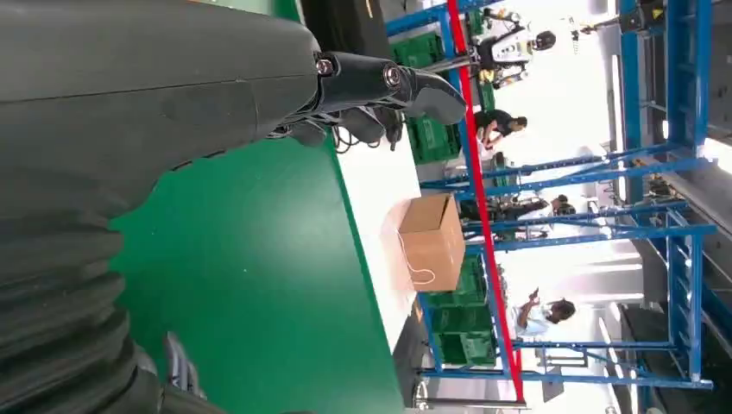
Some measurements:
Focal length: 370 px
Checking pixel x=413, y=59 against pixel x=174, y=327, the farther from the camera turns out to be pixel x=413, y=59.
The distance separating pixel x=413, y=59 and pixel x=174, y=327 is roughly 7.7 feet.
